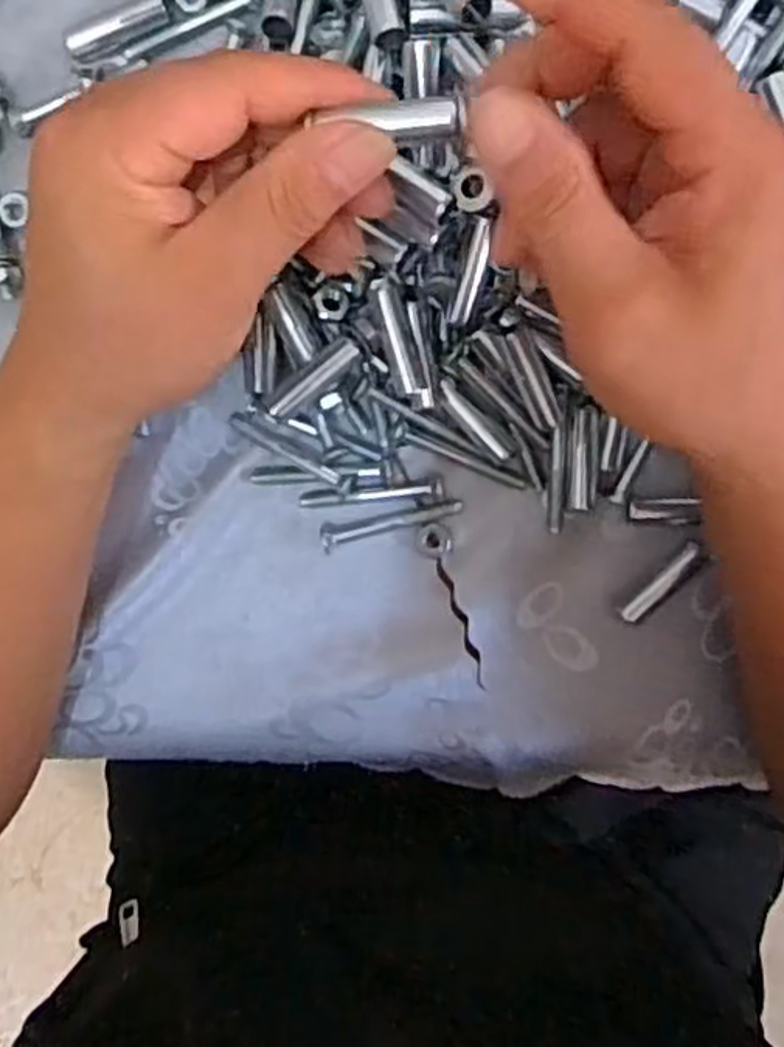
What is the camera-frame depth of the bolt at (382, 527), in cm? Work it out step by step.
Edge pixels: (321, 539), (462, 502)
Actual size across the line of sight ~ 5.7 cm
Apparent size = sqrt((462 - 321)**2 + (539 - 502)**2) = 146 px
Focal length ~ 940 px
Distance from the camera = focal length * actual size / apparent size = 940 * 5.7 / 146 = 36.7 cm
